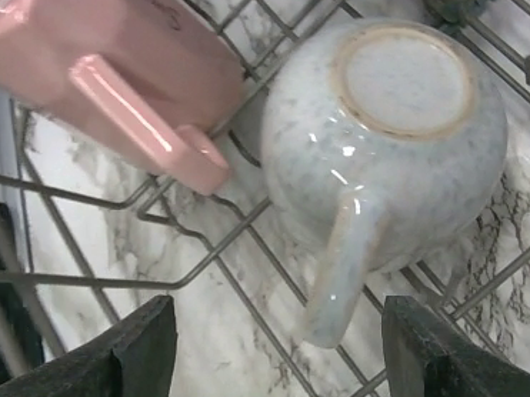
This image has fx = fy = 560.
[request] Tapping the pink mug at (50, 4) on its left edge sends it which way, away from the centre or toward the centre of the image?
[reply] toward the centre
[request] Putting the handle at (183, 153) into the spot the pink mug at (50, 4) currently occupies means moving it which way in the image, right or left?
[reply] left
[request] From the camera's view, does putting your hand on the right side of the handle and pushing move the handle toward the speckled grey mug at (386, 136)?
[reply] no
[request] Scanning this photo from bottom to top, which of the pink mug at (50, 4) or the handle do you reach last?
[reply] the pink mug
